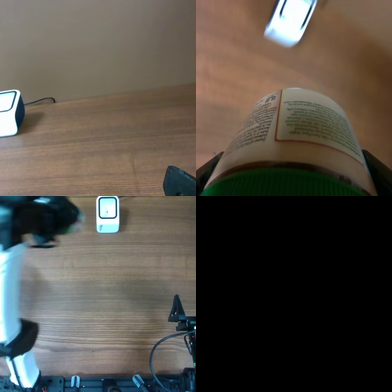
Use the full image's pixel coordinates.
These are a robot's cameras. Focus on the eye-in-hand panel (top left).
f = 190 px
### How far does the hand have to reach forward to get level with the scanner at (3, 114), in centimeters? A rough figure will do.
Moving straight along its axis, the tool tip reaches the level of the scanner at (3, 114) after 36 centimeters.

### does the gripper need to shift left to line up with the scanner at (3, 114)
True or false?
true

